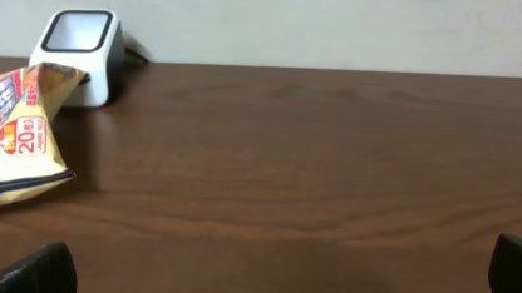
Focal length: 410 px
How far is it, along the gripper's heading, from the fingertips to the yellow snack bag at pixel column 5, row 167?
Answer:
About 19.1 cm
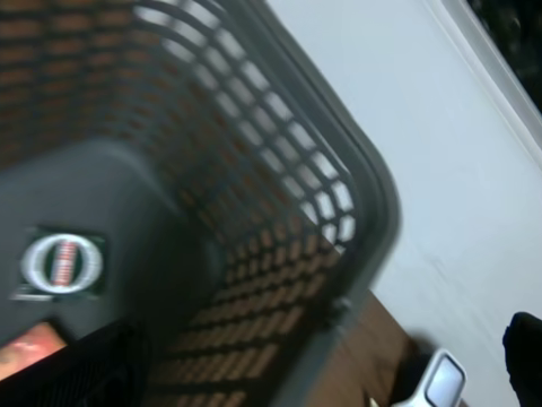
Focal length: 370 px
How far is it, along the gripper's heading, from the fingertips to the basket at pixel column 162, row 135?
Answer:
About 33.5 cm
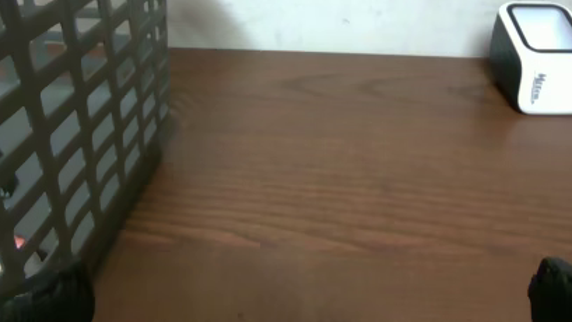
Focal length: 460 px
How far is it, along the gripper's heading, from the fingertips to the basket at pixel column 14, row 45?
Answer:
About 9.8 cm
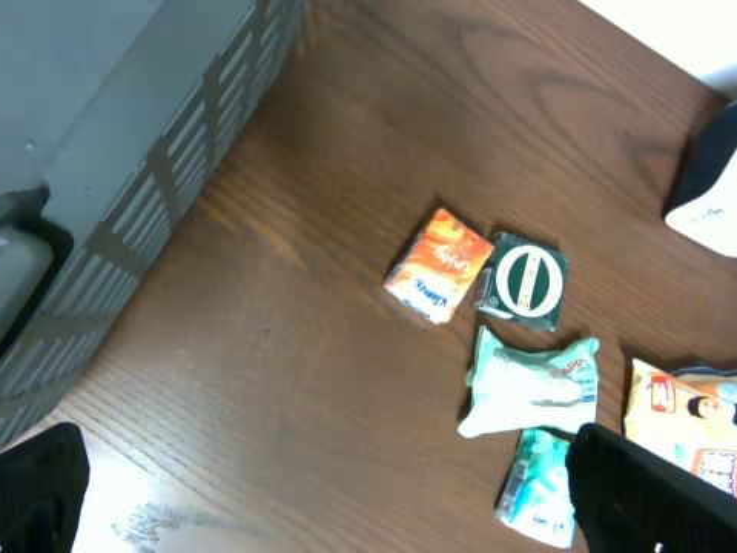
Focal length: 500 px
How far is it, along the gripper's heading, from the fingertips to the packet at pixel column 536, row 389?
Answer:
About 22.2 cm
